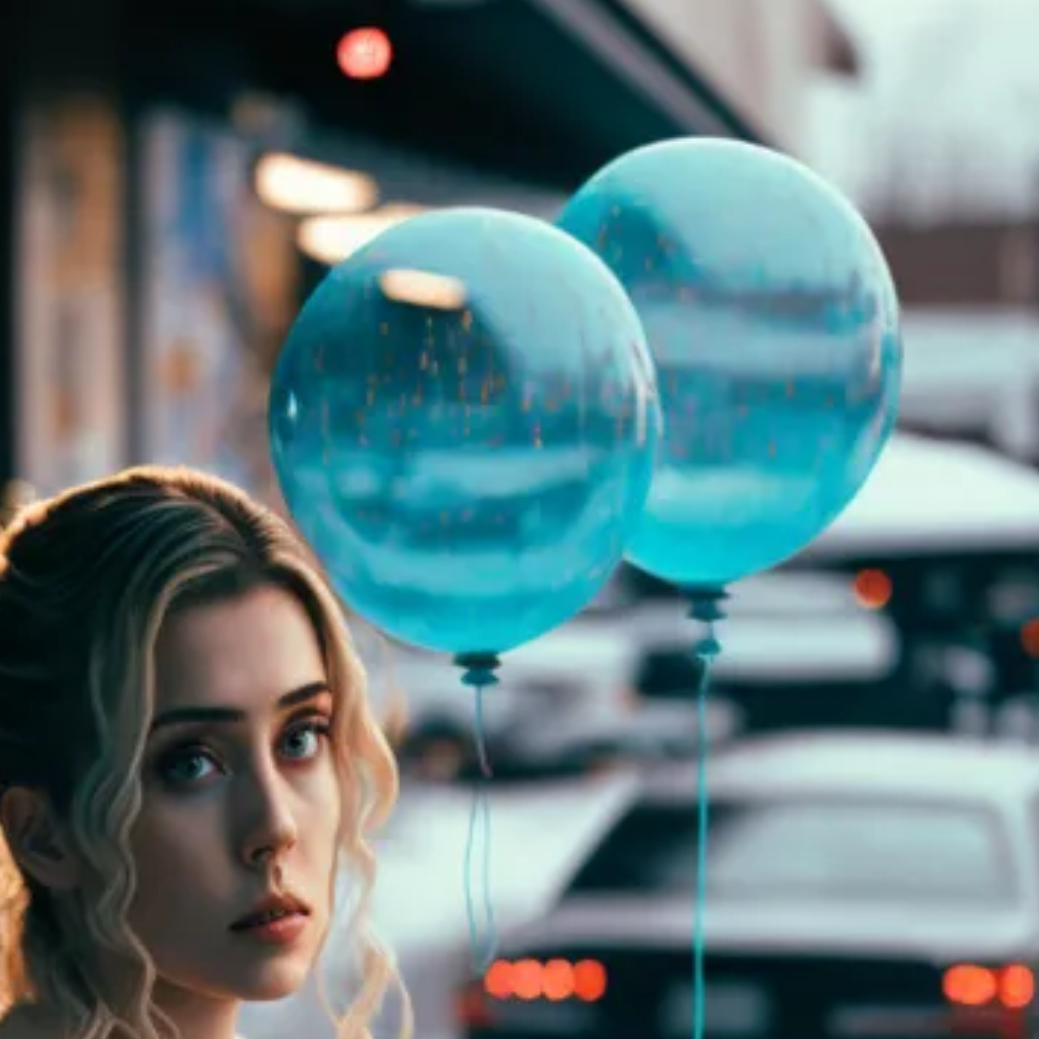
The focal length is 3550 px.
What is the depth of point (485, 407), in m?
2.713
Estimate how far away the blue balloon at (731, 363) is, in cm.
300.8
